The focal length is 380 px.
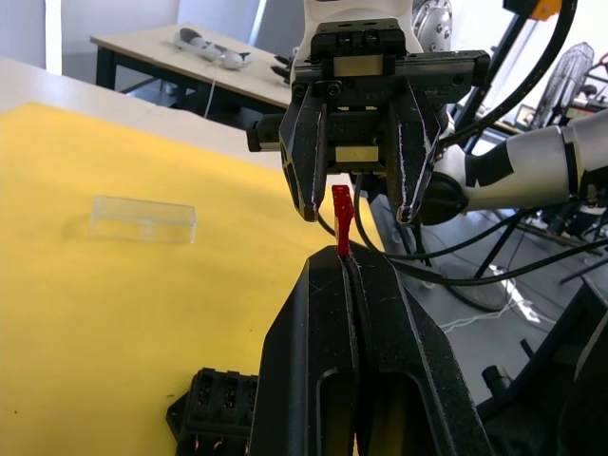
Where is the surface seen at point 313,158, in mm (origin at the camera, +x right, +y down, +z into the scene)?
(3, -22, 123)

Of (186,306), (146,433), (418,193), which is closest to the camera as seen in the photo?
(418,193)

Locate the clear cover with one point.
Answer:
(142, 218)

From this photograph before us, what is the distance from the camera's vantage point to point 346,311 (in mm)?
66

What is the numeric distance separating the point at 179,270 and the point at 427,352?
1.011 ft

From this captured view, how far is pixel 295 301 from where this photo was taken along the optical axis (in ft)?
0.23

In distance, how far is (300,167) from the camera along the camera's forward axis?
120 millimetres

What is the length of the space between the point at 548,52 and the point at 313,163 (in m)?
0.12

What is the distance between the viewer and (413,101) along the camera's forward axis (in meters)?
0.13

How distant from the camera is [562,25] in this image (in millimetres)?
154

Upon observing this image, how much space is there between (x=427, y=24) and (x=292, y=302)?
0.21m

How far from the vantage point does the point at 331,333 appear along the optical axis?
61 millimetres

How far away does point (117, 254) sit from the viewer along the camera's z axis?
331 millimetres

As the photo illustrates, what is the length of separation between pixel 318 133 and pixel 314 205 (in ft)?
0.10

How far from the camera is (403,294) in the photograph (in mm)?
70

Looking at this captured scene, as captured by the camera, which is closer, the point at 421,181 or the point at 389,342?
the point at 389,342

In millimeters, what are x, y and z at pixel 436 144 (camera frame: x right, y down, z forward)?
(43, -26, 121)

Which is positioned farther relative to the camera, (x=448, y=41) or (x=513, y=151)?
(x=513, y=151)
